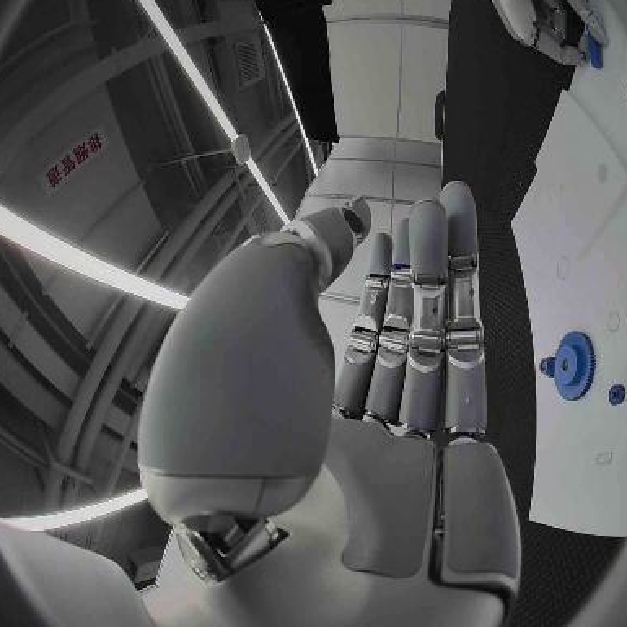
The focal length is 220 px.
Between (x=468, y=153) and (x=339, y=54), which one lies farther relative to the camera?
(x=339, y=54)

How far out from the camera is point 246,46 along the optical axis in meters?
2.359

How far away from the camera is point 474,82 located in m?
0.369

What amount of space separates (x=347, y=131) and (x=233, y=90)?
9.071ft

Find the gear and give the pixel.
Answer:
[574, 367]

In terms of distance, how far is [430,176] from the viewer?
5.418ft

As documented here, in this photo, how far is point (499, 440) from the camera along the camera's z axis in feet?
0.818

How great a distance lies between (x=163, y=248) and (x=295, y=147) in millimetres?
3307

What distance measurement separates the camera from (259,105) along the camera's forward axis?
11.001 feet

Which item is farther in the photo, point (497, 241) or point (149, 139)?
point (149, 139)

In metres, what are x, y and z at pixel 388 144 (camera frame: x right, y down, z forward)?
(0.776, -1.397, 1.934)

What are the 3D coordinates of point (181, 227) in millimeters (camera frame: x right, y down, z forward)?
(-1396, -699, 2017)

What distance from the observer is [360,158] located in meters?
1.957

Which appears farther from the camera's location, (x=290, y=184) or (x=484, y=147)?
(x=290, y=184)

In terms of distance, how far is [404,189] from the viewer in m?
1.671

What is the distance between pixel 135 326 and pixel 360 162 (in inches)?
104.59

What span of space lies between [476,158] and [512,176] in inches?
8.55

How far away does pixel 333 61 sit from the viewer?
109.6 cm
